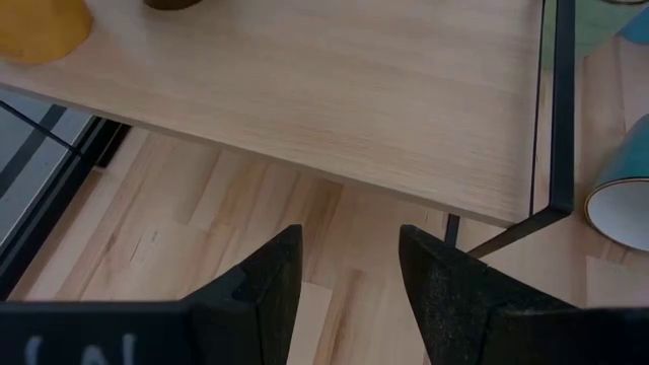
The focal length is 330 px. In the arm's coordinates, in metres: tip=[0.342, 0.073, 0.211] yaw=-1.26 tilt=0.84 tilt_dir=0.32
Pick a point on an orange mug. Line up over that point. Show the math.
Orange mug: pixel (46, 25)
Spot straight below the gripper: (342, 317)
Gap right in the picture ≈ -0.200 m
Gap up in the picture ≈ 0.163 m
Picture right, in the arm's axes = (cos(yaw), sin(yaw)) = (cos(-1.26), sin(-1.26)) = (0.306, -0.952)
Picture up, in the arm's axes = (-sin(yaw), cos(yaw)) = (0.952, 0.306)
Move = gap right * picture right + gap up * picture up = -0.200 * (0.306, -0.952) + 0.163 * (0.952, 0.306) = (0.094, 0.240) m
Target = tip + move = (0.342, 0.073) + (0.094, 0.240) = (0.436, 0.313) m
Distance to move = sqrt(0.094^2 + 0.240^2) = 0.258 m
Lined up already (within 0.02 m)? 0.258 >= 0.02, so no
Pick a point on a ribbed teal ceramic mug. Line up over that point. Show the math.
Ribbed teal ceramic mug: pixel (619, 198)
Spot straight below the gripper: (342, 317)
Gap right in the picture ≈ 0.258 m
Gap up in the picture ≈ 0.098 m
Picture right, in the arm's axes = (cos(yaw), sin(yaw)) = (cos(-1.26), sin(-1.26)) = (0.306, -0.952)
Picture up, in the arm's axes = (-sin(yaw), cos(yaw)) = (0.952, 0.306)
Move = gap right * picture right + gap up * picture up = 0.258 * (0.306, -0.952) + 0.098 * (0.952, 0.306) = (0.172, -0.216) m
Target = tip + move = (0.342, 0.073) + (0.172, -0.216) = (0.514, -0.143) m
Distance to move = sqrt(0.172^2 + (-0.216)^2) = 0.276 m
Lined up already (within 0.02 m)? 0.276 >= 0.02, so no
